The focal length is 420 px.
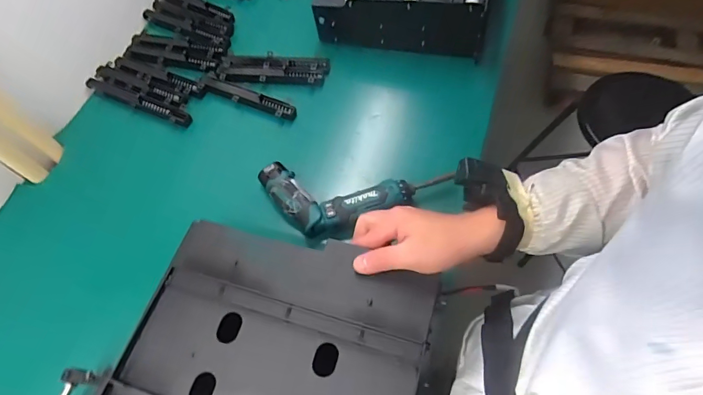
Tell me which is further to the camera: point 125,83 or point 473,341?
point 125,83

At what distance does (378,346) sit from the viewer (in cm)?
44.4

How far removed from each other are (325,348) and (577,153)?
1228mm

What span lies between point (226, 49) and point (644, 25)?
5.178ft

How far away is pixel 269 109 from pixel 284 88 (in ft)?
0.17

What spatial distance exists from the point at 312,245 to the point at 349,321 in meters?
0.17

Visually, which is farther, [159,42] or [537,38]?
[537,38]

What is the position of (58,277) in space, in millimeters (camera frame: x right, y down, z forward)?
(-477, 131, 680)

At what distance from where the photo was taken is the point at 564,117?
4.107 ft

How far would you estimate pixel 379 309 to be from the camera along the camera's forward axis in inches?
18.37

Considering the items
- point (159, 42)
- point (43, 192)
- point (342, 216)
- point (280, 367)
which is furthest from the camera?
point (159, 42)

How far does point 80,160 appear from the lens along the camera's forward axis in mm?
701

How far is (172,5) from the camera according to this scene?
0.80 metres

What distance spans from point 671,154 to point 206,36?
71.8cm

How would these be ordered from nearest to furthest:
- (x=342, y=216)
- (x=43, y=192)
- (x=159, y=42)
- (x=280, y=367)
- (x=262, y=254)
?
(x=280, y=367) → (x=262, y=254) → (x=342, y=216) → (x=43, y=192) → (x=159, y=42)

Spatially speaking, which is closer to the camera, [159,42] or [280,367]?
[280,367]

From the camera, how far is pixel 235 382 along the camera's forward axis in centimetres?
43.6

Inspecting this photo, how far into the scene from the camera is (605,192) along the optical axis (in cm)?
43.2

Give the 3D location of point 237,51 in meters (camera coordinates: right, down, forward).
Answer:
(-0.212, -0.272, 0.778)

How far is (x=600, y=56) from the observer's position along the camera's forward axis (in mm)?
1435

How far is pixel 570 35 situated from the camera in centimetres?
160.4

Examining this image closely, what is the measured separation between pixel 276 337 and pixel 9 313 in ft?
1.57

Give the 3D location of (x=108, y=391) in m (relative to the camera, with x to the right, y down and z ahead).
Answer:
(-0.249, 0.199, 0.428)
